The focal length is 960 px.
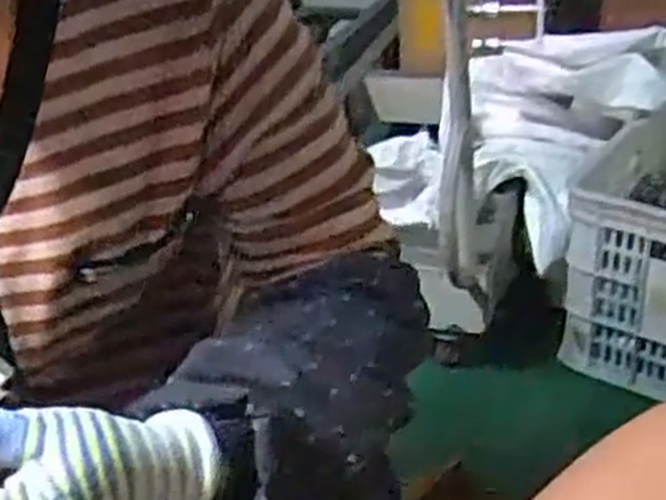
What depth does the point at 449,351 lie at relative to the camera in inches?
52.92

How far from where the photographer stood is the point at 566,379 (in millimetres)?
1327

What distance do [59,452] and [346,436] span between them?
15.1cm

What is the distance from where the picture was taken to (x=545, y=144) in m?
1.421

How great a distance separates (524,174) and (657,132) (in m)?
0.197

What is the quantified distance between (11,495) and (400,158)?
4.084 feet

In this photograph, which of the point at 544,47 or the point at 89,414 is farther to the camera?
the point at 544,47

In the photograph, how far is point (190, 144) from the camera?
57.9 centimetres

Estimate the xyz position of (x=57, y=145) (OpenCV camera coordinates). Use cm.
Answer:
(-15.9, -6.0, 58.0)

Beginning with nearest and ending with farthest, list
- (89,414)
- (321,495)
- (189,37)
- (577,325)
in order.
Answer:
1. (89,414)
2. (321,495)
3. (189,37)
4. (577,325)

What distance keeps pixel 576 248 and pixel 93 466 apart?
0.881 metres

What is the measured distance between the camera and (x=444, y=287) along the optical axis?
48.29 inches

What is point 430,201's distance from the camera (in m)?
1.294

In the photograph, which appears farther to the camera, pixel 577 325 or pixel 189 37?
pixel 577 325

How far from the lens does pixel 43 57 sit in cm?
56.8

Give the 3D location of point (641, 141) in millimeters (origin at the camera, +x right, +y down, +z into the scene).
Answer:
(429, -151, 1329)

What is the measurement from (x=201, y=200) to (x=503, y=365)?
839mm

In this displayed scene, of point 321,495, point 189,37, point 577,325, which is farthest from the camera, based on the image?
point 577,325

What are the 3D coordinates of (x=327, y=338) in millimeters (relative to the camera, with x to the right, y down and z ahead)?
(-3, 52, 563)

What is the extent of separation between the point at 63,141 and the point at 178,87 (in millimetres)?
76

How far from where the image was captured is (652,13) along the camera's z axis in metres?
1.837

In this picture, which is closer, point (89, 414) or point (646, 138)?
point (89, 414)

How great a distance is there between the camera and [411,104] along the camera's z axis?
1826 millimetres
